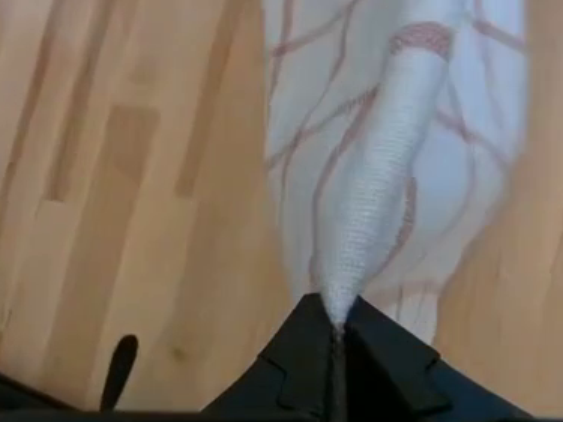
please estimate depth for the spot at (135, 66)
In cm, please. -> 36.3 cm
What's the length of the vector from the spot at (119, 341) to the spot at (478, 299) (cm)? -> 23.1 cm
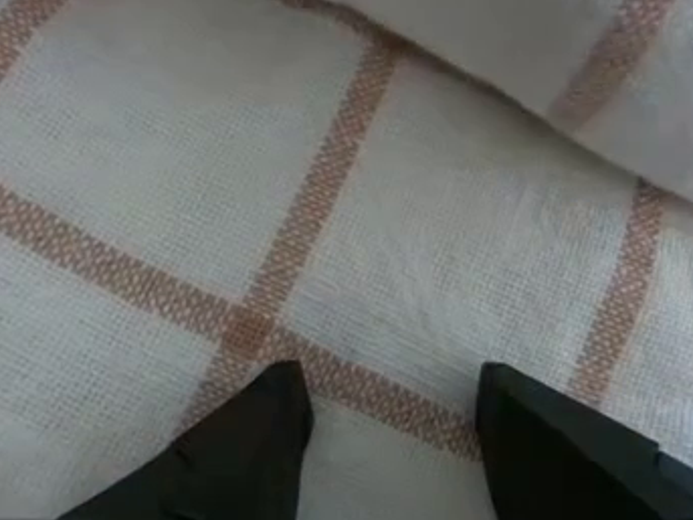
please estimate depth for the spot at (45, 134)
In cm, please. -> 10.6 cm
What's the length of the vector from the spot at (360, 247) to the spot at (275, 168) (cm)? -> 2.0 cm
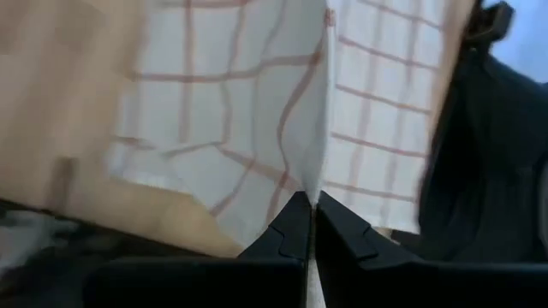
please estimate depth for the spot at (233, 247)
In cm, please. -> 33.6 cm
What's the length of the vector from the spot at (354, 58) to the spot at (253, 17) (cm)? -> 14.3 cm
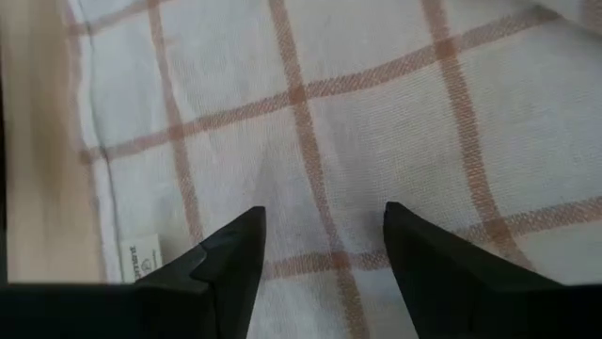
please estimate depth for the spot at (413, 244)
In cm, please. -> 8.5 cm
What's the length of the vector from the spot at (18, 90) to the spot at (56, 199) (cm)? -> 6.1 cm
